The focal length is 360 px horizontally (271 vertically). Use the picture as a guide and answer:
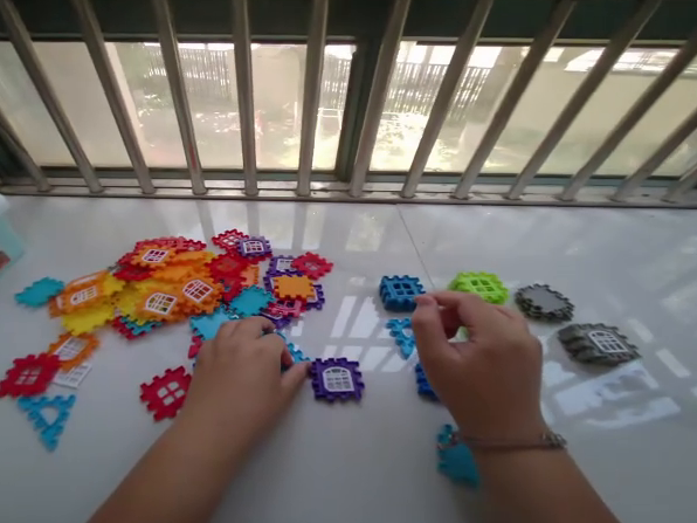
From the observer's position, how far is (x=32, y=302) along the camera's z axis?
0.419 meters

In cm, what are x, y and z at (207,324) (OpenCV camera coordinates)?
(-17.4, 10.3, 44.2)

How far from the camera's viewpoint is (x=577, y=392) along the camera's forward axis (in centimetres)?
151.4

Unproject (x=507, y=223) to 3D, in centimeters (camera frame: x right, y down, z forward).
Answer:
(31.6, -10.8, 80.6)

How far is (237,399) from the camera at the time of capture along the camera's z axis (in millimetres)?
313

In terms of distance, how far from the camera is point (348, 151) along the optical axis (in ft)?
2.113

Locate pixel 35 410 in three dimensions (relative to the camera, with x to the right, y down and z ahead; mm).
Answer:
(-313, 199, 343)

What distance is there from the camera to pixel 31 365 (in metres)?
0.369

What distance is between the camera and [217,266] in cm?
51.3

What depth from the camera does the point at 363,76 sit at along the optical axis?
52.5 centimetres

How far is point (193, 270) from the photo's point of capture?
18.51 inches

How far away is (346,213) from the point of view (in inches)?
32.23

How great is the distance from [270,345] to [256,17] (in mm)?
660
